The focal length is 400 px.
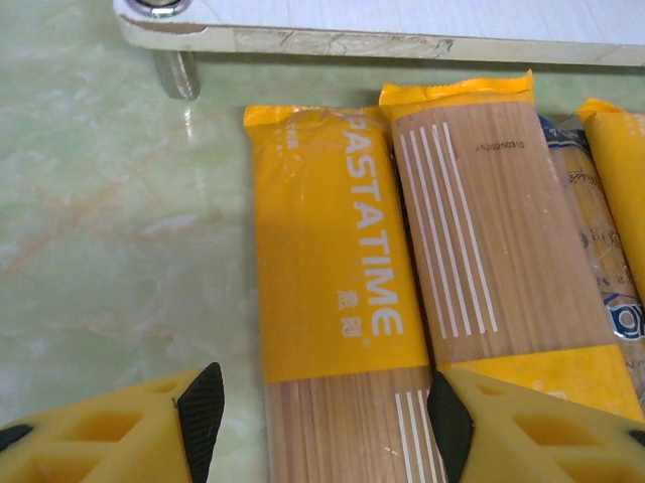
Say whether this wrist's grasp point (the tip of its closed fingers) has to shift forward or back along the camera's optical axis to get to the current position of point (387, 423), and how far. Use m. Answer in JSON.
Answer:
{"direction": "forward", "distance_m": 0.076}

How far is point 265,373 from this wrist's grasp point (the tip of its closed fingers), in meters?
0.101

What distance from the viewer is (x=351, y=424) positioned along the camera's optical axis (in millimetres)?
170

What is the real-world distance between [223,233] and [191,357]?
0.221 ft

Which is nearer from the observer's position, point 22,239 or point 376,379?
point 376,379

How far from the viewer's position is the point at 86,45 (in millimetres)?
248

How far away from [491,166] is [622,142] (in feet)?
0.306

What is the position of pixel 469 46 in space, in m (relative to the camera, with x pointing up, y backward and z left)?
(0.108, -0.219, -0.082)

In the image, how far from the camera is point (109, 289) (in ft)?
0.658

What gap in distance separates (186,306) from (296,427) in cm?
8.2

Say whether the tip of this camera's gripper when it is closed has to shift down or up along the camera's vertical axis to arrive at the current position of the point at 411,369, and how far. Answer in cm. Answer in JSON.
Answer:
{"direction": "down", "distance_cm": 2.9}

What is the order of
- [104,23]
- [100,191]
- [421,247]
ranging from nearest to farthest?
[421,247]
[100,191]
[104,23]

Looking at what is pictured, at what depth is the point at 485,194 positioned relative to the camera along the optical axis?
0.194 meters

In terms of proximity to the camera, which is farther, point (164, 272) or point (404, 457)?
point (164, 272)

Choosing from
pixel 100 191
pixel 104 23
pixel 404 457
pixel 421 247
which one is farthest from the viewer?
pixel 104 23

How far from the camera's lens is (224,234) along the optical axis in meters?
0.220

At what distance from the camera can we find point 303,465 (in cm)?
16.6

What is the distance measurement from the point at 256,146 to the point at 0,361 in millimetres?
163

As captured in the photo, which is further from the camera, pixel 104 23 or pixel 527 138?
pixel 104 23

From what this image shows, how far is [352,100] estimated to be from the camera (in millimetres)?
267

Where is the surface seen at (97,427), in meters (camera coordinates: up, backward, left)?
(-0.033, -0.069, 0.040)

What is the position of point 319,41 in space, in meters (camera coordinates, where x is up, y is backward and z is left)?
(0.103, -0.203, 0.001)

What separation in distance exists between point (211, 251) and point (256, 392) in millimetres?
78

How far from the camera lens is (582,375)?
0.165 m

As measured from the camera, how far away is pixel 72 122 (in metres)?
0.228

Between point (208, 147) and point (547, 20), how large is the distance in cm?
21.3

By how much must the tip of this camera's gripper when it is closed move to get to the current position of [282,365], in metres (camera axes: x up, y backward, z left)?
(-0.027, -0.086, 0.019)
